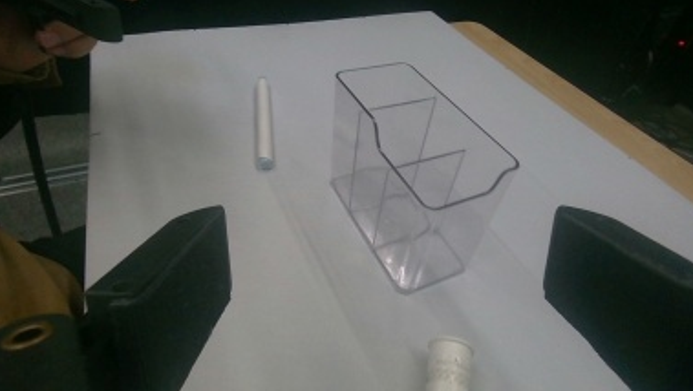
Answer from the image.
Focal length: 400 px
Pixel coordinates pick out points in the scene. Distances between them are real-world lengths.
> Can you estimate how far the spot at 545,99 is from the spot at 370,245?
Approx. 13.1 inches
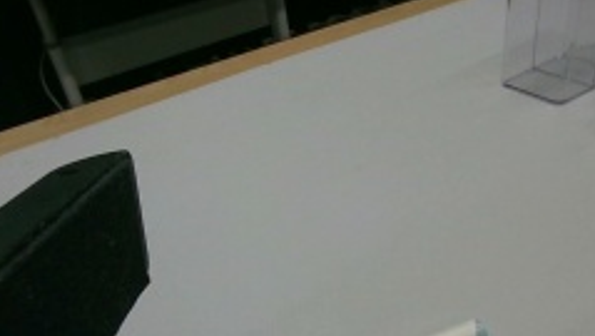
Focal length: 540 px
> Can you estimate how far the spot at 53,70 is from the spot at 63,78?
Approx. 5.5 inches
